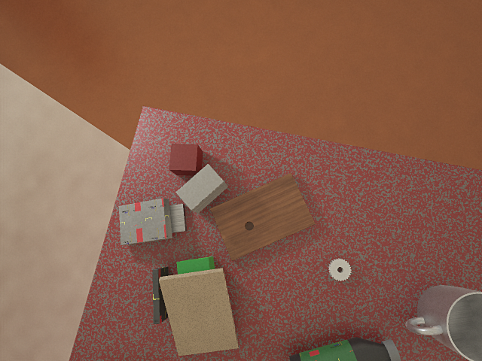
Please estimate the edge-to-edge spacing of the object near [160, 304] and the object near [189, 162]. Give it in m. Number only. 0.16
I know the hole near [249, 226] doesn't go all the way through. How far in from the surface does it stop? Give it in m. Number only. 0.01
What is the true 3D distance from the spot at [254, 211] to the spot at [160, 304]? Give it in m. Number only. 0.20
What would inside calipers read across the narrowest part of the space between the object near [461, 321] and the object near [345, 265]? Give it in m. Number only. 0.10
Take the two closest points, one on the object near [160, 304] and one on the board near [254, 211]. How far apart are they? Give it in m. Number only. 0.10
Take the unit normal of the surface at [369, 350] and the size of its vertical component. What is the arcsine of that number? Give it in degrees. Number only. 41
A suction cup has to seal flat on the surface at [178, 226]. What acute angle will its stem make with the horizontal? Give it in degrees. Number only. 90
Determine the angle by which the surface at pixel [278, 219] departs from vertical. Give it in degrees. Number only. 90
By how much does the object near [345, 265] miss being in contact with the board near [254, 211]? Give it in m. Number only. 0.06
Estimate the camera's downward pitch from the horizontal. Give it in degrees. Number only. 79
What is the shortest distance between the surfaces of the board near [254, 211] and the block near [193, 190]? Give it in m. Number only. 0.01
